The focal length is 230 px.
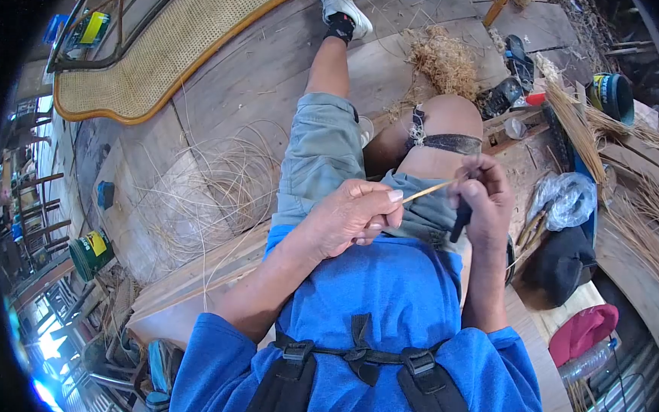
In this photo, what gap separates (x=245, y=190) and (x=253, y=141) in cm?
17.0

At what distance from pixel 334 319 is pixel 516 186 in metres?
0.50

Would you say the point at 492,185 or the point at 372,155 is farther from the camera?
the point at 372,155

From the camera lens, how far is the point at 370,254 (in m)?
0.28

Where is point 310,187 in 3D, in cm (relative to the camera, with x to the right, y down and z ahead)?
(-3.2, -3.1, 38.9)

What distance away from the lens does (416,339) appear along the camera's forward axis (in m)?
0.20

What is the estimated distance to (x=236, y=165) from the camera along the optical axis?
767mm

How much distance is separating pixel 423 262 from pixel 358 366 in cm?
16.3

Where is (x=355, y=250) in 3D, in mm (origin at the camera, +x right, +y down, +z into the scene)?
(31, 55, 285)

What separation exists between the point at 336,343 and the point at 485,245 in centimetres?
20.2

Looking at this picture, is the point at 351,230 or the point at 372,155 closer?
the point at 351,230

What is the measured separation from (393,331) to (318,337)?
0.08 metres

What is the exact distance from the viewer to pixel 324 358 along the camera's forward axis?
19.2 centimetres

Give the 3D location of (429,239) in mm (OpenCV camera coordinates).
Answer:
(153, 51, 330)

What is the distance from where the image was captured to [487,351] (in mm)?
196

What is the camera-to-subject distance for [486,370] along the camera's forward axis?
6.69 inches

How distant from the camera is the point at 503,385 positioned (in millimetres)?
142

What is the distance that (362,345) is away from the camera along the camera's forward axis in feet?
0.68

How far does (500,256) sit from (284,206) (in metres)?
0.35

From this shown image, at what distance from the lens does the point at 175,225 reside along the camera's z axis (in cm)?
88.4
